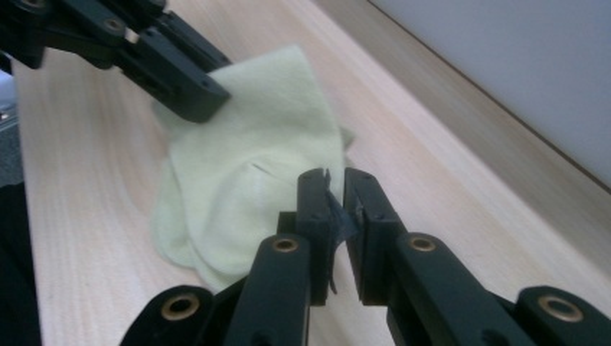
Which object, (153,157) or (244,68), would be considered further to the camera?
(153,157)

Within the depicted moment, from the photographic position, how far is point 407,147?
0.525 feet

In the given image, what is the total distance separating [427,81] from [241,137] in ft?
0.376

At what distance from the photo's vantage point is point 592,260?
12.7 centimetres

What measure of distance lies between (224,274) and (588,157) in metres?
0.157

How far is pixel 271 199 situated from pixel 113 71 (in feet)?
0.548

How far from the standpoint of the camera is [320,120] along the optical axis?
0.120 metres

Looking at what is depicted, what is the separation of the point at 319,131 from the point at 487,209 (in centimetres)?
8.6

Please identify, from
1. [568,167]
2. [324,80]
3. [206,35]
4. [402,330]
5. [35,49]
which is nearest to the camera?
[402,330]

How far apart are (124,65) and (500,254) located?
171 mm

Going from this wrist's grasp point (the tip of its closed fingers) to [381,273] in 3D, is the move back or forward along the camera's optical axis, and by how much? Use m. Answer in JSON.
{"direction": "back", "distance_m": 0.041}

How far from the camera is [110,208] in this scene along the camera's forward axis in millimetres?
158

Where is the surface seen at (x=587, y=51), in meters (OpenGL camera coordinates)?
(0.100, 0.043, -0.110)

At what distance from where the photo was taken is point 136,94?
195mm

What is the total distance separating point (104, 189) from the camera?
0.164 metres

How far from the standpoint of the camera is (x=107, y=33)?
0.356 ft

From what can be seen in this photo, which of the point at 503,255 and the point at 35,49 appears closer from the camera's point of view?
the point at 35,49

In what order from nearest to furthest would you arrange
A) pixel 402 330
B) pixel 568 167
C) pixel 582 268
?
pixel 402 330, pixel 582 268, pixel 568 167

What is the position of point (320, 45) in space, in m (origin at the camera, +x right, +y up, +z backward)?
(0.010, 0.083, -0.203)

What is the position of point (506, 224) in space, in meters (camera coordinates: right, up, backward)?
(0.089, -0.023, -0.137)

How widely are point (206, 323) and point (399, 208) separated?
111 millimetres

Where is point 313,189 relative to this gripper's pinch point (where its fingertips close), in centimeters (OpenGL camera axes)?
(-0.7, 0.2, 2.8)

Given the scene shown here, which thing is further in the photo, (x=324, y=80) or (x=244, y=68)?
(x=324, y=80)

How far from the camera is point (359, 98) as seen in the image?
0.178 metres

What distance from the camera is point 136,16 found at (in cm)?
13.6

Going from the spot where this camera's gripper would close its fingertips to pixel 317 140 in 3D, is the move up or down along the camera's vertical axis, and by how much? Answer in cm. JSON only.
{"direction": "up", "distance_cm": 1.9}

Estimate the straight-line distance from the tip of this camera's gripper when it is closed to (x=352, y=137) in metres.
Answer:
0.055
